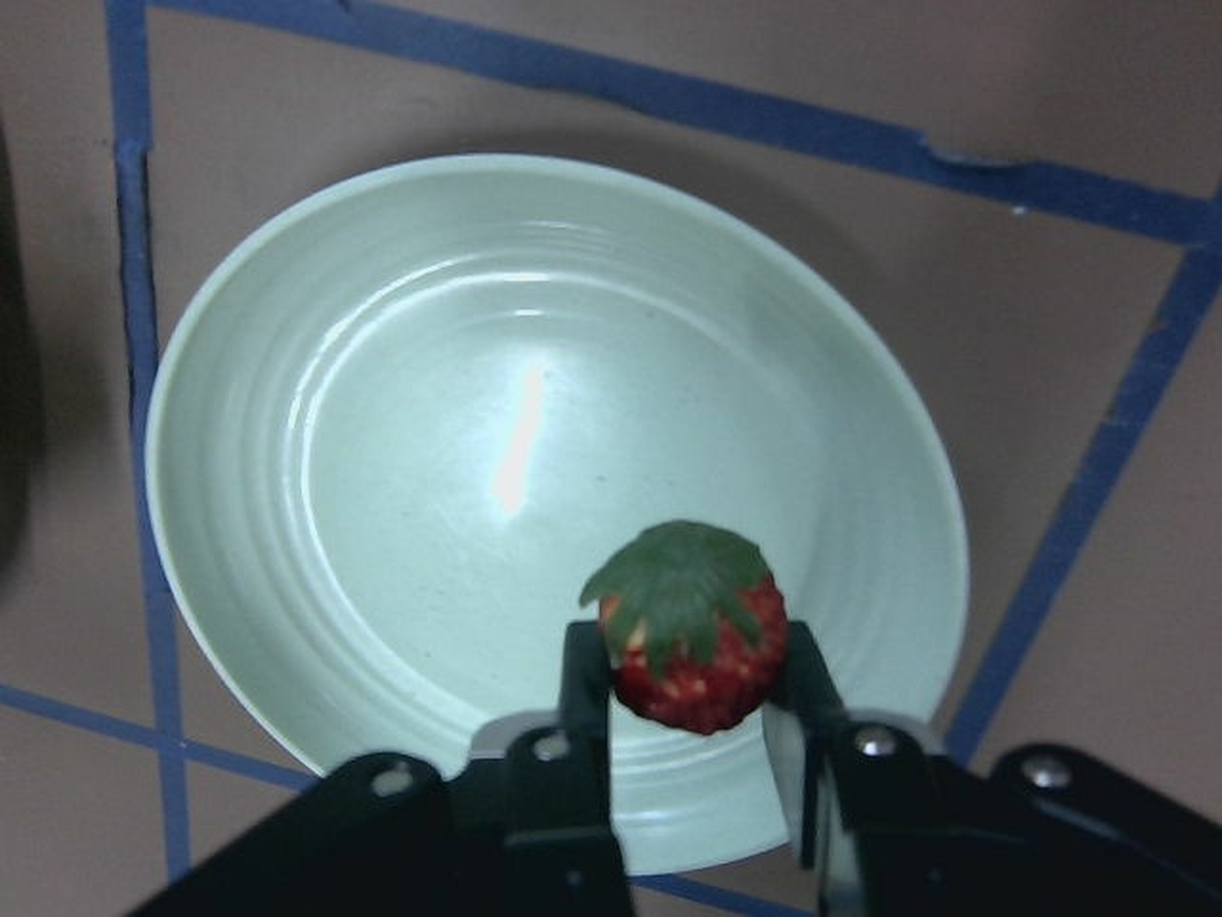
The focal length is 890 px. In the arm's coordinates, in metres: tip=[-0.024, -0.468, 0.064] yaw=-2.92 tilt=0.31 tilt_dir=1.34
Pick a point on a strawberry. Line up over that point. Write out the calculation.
Strawberry: pixel (686, 627)
Going straight down, the gripper lands at: (715, 490)
Offset right in the picture ≈ 0.001 m
Offset up in the picture ≈ 0.027 m (as if seen from straight overhead; perspective puts the point's pixel below the landing spot)
Picture right, in the arm's axes = (cos(yaw), sin(yaw)) = (cos(-2.92), sin(-2.92)) = (-0.976, -0.220)
Picture up, in the arm's axes = (-sin(yaw), cos(yaw)) = (0.220, -0.976)
Move = offset right × picture right + offset up × picture up = 0.001 × (-0.976, -0.220) + 0.027 × (0.220, -0.976) = (0.005, -0.027) m
Target = tip + move = (-0.024, -0.468) + (0.005, -0.027) = (-0.019, -0.495) m
Distance to move = √(0.005² + (-0.027)²) = 0.027 m
Lined up before moving (within 0.02 m)? 0.027 ≥ 0.02, so no
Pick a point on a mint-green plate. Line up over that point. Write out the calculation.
Mint-green plate: pixel (422, 478)
Going straight down, the gripper lands at: (715, 490)
Offset right in the picture ≈ -0.075 m
Offset up in the picture ≈ -0.002 m
Picture right, in the arm's axes = (cos(yaw), sin(yaw)) = (cos(-2.92), sin(-2.92)) = (-0.976, -0.220)
Picture up, in the arm's axes = (-sin(yaw), cos(yaw)) = (0.220, -0.976)
Move = offset right × picture right + offset up × picture up = -0.075 × (-0.976, -0.220) + (-0.002) × (0.220, -0.976) = (0.073, 0.018) m
Target = tip + move = (-0.024, -0.468) + (0.073, 0.018) = (0.049, -0.450) m
Distance to move = √(0.073² + 0.018²) = 0.075 m
Lined up before moving (within 0.02 m)? 0.075 ≥ 0.02, so no
